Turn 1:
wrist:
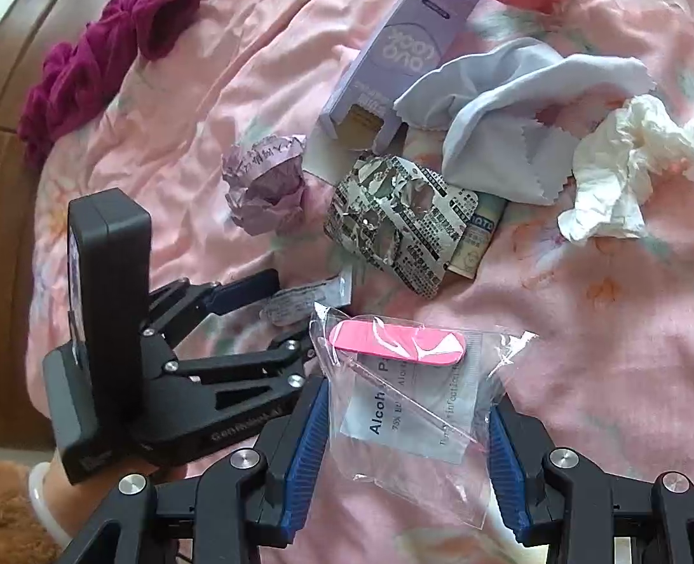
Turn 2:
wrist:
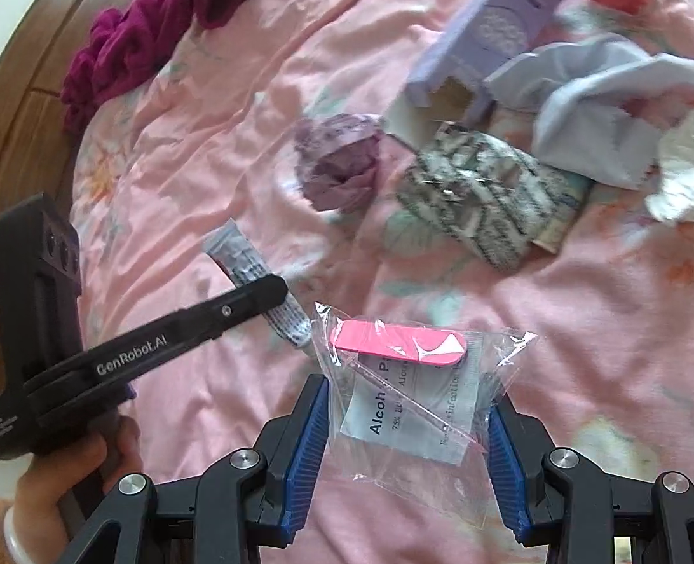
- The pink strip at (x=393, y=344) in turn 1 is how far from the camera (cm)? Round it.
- roughly 12 cm
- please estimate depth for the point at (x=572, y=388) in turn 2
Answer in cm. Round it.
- roughly 14 cm
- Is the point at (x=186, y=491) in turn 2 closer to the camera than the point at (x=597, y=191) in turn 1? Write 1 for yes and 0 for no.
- 1
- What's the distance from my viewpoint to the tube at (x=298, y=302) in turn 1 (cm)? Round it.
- roughly 24 cm
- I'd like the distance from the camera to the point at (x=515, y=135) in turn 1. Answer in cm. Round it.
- roughly 15 cm
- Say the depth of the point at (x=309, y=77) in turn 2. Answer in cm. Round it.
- roughly 34 cm
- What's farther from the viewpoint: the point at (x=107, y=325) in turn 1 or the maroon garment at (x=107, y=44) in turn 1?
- the maroon garment at (x=107, y=44) in turn 1
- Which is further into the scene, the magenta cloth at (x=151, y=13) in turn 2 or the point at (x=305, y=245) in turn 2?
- the magenta cloth at (x=151, y=13) in turn 2
